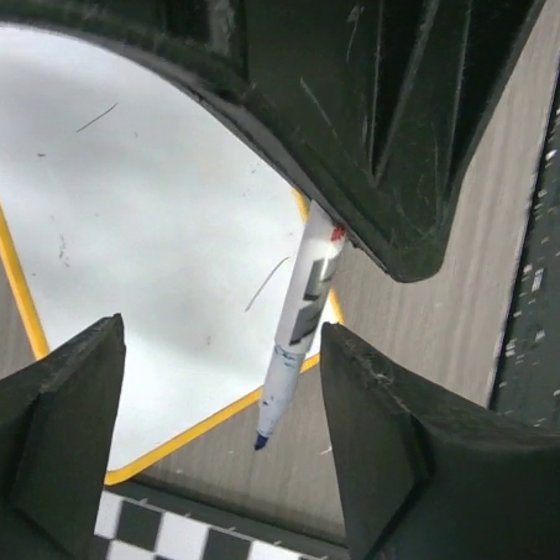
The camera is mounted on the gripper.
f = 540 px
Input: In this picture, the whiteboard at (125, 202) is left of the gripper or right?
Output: left
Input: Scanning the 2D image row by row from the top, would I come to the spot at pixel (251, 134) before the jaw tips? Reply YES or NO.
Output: YES
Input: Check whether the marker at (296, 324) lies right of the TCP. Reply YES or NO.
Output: YES
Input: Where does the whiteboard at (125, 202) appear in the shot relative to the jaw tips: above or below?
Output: above
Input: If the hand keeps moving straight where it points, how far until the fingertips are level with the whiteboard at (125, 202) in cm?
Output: 13.0cm
